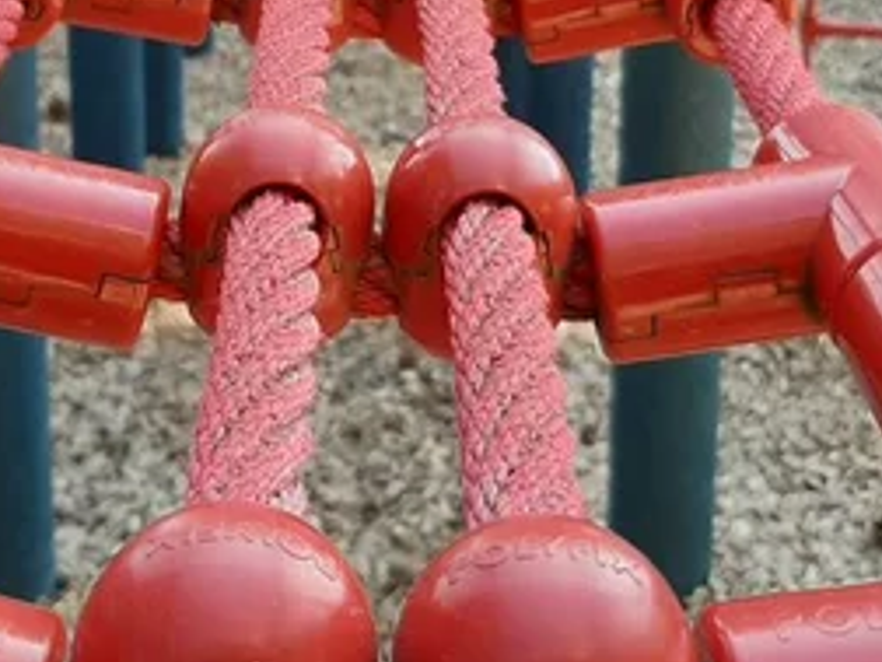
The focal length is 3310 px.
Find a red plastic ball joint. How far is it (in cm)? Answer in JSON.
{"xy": [460, 183], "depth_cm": 62.5}
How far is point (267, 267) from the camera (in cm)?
61.8
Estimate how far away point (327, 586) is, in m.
0.579
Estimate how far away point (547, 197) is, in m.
0.624
